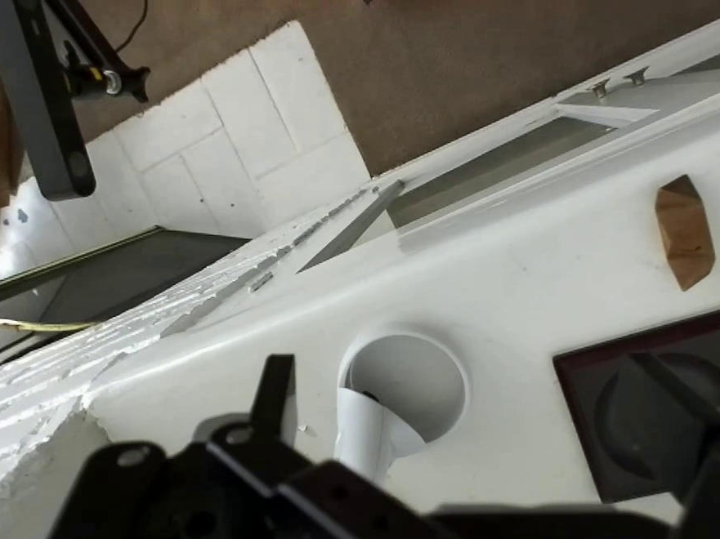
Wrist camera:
Can u tell how long the brown rock near (679,202) is
I need it in meters.
Answer: 0.061
